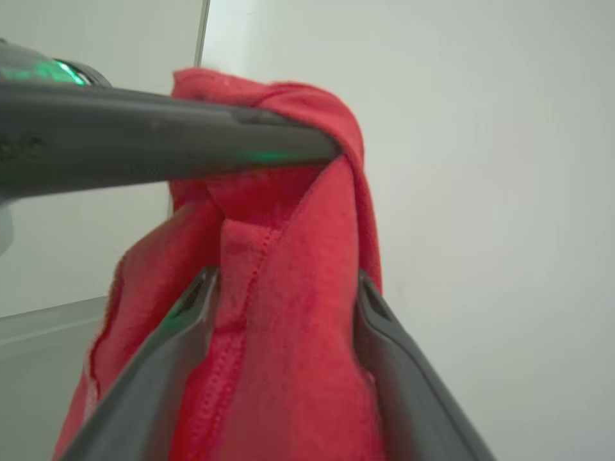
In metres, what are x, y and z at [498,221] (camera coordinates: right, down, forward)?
(0.296, -0.014, 0.505)

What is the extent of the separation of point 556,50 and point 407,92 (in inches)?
8.48

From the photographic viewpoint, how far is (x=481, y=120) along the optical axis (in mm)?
511

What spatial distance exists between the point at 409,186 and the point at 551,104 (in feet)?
0.754

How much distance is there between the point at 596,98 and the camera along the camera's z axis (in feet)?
1.377

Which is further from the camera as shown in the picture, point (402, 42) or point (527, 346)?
point (402, 42)

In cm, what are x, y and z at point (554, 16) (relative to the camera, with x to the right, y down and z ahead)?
(33.4, -28.9, 44.0)

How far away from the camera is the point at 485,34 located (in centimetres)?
49.8

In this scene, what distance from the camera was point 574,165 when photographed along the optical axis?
441 mm

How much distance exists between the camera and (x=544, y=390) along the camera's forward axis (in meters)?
0.469

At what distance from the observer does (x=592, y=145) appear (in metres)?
0.426

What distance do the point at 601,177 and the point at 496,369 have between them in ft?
1.055

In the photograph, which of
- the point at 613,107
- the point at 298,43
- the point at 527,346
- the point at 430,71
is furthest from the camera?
the point at 298,43

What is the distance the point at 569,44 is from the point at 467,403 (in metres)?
0.570

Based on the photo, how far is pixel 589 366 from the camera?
1.423 feet

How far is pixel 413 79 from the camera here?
57.6 centimetres

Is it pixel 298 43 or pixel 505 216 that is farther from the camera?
pixel 298 43
